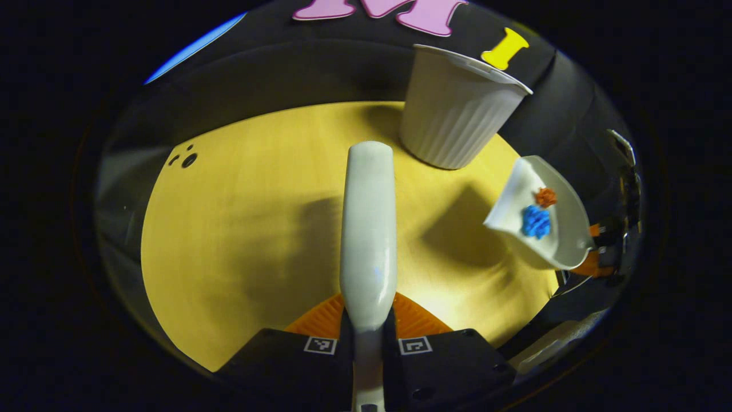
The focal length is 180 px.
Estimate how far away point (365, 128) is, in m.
0.299
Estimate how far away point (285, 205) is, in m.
0.215
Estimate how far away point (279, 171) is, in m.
0.237
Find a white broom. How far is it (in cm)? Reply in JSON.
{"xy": [368, 228], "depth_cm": 10.3}
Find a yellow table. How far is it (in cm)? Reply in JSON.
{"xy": [240, 240], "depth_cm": 18.6}
